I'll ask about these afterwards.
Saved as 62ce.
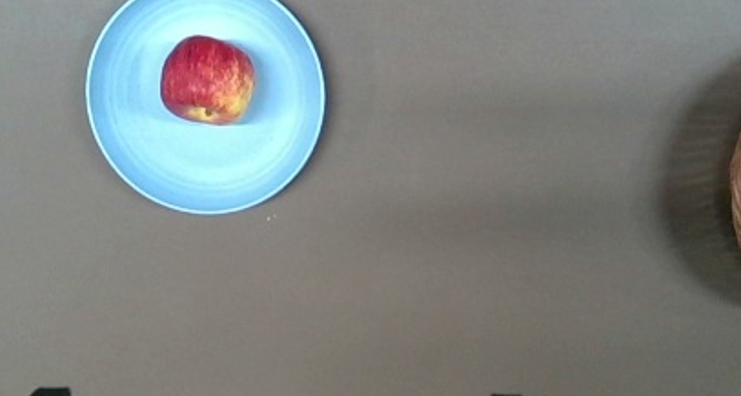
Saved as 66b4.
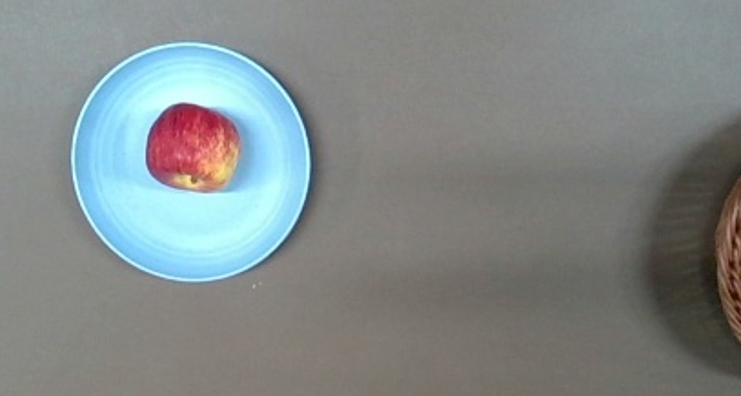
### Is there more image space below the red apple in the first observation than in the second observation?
yes

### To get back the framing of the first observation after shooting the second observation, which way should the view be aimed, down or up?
down

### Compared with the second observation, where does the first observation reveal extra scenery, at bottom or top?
bottom

